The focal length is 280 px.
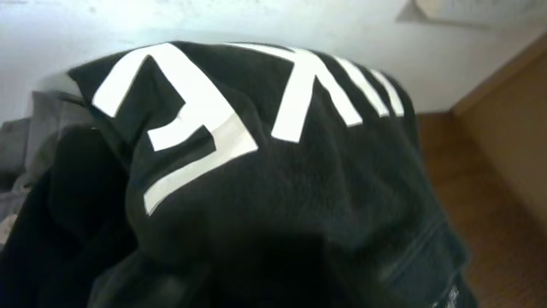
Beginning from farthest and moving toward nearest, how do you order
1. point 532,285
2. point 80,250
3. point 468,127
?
1. point 468,127
2. point 532,285
3. point 80,250

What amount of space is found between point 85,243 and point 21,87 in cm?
11.4

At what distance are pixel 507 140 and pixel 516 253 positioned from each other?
145 mm

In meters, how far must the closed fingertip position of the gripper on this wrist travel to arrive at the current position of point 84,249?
0.091

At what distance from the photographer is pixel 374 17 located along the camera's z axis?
0.674 feet

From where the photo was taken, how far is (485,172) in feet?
1.197

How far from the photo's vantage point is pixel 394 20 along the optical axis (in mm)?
214

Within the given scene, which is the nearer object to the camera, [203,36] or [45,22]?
[45,22]

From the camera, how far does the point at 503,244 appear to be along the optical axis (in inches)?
12.03

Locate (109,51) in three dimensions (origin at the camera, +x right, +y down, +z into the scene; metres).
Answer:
(-0.097, -0.061, 0.165)

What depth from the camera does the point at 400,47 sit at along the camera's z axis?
24.5cm

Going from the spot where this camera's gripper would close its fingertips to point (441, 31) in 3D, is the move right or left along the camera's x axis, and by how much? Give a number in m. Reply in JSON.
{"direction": "right", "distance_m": 0.150}

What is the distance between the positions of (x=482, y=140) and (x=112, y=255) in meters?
0.457

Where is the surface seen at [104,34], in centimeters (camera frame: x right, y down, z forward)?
(-9.4, -6.7, 15.6)

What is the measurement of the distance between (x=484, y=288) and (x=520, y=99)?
0.236 metres

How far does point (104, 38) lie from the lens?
15.7cm

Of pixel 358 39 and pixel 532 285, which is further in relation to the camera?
pixel 532 285

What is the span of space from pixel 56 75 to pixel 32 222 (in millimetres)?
91

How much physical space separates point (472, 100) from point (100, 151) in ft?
1.478

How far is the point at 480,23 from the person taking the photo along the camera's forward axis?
24.7 cm

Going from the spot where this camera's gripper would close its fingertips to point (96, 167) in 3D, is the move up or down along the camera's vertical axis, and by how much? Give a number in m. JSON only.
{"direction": "up", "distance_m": 0.027}

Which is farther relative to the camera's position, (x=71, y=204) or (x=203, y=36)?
(x=203, y=36)

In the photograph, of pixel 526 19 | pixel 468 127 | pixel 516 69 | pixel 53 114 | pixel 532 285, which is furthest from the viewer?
pixel 468 127

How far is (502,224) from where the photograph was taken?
0.321 meters

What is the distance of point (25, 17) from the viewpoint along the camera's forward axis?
13.6 cm

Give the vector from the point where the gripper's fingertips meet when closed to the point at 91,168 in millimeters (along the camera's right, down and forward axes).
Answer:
(-93, -27, 48)

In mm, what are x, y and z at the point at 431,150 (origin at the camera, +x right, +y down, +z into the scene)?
(207, -4, 356)
